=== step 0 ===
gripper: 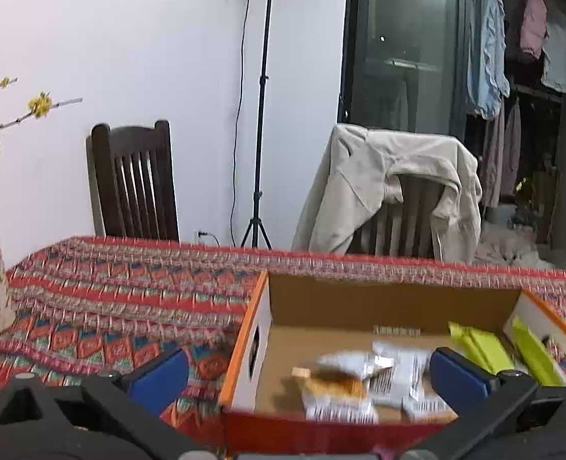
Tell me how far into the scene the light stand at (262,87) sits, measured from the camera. About 1700 mm.
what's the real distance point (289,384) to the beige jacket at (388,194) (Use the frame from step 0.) 923 mm
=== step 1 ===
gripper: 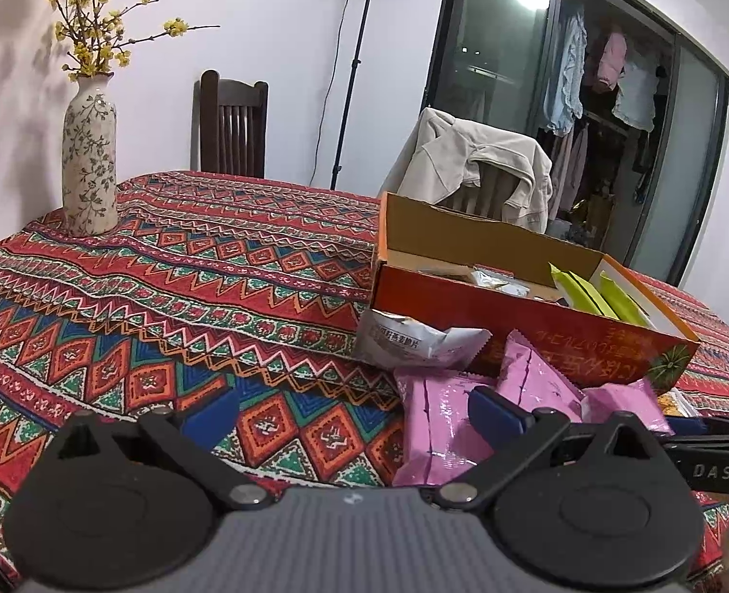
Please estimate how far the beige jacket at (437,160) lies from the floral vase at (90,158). roughly 1024 mm
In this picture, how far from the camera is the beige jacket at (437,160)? Close to 1108 mm.
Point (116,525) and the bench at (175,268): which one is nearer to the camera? Looks like point (116,525).
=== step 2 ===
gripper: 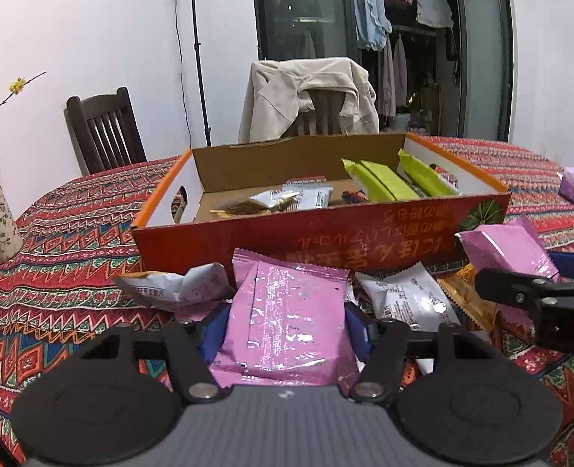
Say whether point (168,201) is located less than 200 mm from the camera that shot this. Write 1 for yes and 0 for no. 0
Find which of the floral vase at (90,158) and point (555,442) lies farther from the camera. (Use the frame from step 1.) That would be the floral vase at (90,158).
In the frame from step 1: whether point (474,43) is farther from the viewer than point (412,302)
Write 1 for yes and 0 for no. 1
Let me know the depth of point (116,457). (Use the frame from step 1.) 61 mm, roughly.
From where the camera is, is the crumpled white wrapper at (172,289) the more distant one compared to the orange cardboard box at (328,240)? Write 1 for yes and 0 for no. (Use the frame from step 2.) 0
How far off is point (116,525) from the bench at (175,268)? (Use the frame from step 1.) The distance is about 305 mm.
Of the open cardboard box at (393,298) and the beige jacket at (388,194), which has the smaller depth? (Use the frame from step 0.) That's the open cardboard box.
